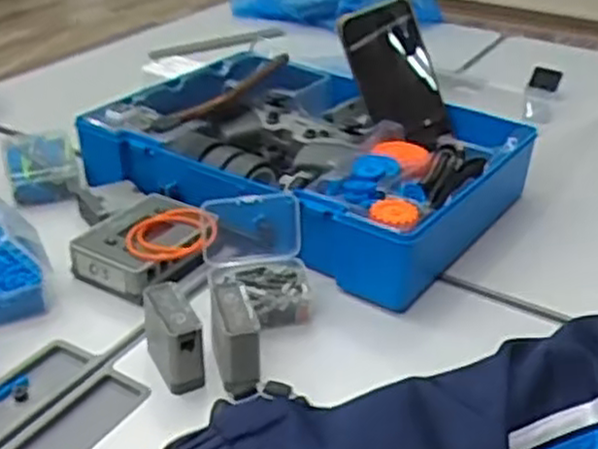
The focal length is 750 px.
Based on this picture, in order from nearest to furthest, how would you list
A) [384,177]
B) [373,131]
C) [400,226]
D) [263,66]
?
[400,226]
[384,177]
[373,131]
[263,66]

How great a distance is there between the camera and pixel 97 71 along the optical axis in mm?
1014

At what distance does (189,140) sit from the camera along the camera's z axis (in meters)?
0.678

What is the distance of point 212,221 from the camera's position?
0.613 meters

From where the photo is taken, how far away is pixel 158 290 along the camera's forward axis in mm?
508

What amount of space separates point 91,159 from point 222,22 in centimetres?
66.3

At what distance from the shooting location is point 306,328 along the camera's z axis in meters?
0.553

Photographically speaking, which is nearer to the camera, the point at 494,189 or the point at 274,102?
the point at 494,189

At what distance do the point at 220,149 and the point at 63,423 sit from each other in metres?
0.280

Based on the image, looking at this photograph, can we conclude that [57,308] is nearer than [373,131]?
Yes

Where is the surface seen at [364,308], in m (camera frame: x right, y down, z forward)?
(0.050, 0.064, 0.575)

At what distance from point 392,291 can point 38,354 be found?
0.929ft

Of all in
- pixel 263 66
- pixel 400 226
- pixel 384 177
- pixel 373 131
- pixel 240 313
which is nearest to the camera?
pixel 240 313

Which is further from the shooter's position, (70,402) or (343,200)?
(343,200)

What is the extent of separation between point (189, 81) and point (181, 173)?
0.781 feet

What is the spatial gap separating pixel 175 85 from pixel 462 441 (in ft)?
1.875

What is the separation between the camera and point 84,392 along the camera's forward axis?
1.657 ft

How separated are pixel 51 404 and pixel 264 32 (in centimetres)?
90.2

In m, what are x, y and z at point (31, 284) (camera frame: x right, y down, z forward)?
(-0.195, 0.044, 0.549)

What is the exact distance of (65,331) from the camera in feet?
1.793

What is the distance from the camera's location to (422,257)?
0.603m

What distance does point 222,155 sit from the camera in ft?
2.194

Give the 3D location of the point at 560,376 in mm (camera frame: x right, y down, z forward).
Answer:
(120, 70, 346)
